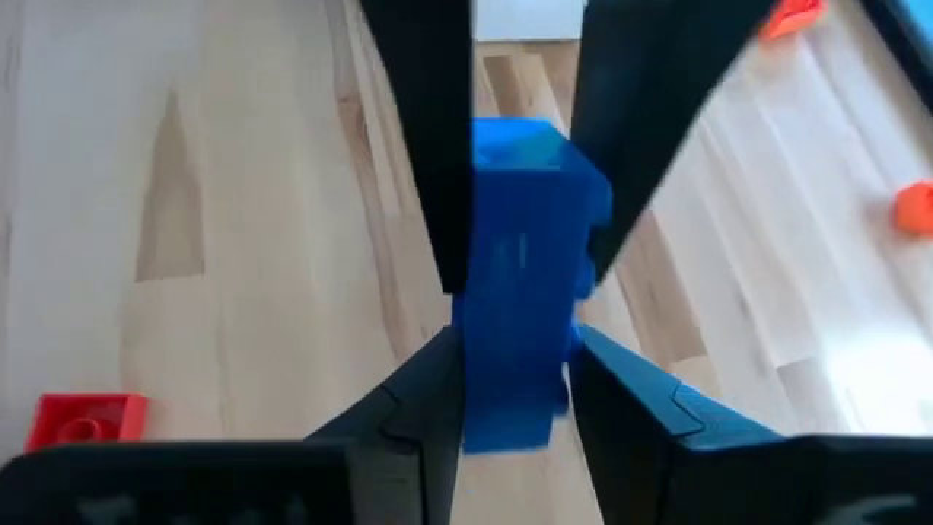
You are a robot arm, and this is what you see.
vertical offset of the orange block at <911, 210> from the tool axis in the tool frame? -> Move the gripper 32 mm down.
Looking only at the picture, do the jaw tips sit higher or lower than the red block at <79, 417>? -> In the picture, the jaw tips appear higher than the red block at <79, 417>.
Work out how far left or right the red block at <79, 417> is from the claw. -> About 170 mm to the left.
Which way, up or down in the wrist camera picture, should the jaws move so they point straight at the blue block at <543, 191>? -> Up in the wrist-cam view.
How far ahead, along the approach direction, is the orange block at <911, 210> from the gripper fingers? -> 257 mm or so.
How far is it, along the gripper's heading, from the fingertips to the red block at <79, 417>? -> Around 58 mm forward.
